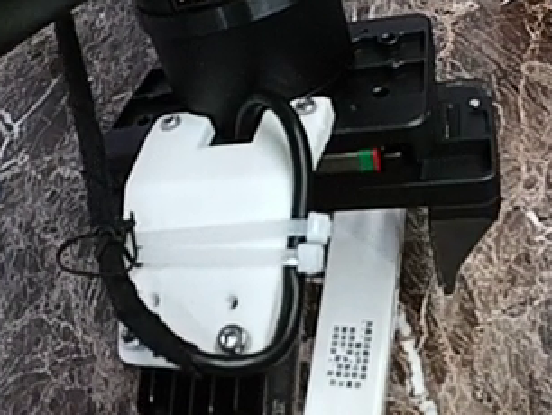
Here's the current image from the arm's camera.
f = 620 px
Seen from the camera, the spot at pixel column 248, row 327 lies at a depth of 13.0 cm.
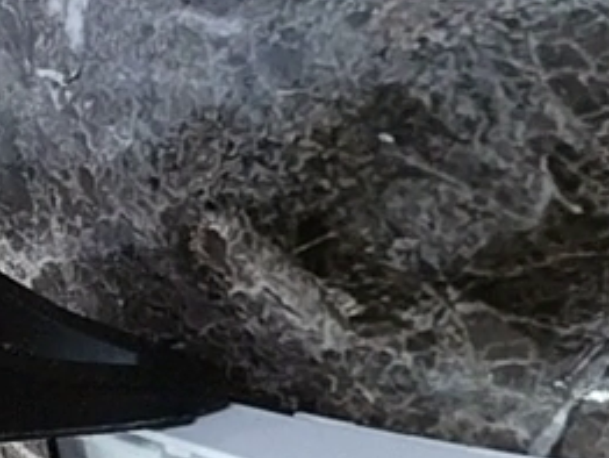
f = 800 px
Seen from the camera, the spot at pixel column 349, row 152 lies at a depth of 12.2 cm.
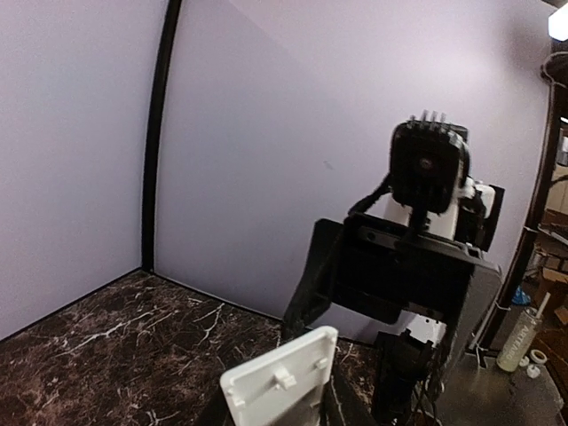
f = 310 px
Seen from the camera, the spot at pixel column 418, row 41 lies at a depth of 55.4 cm.
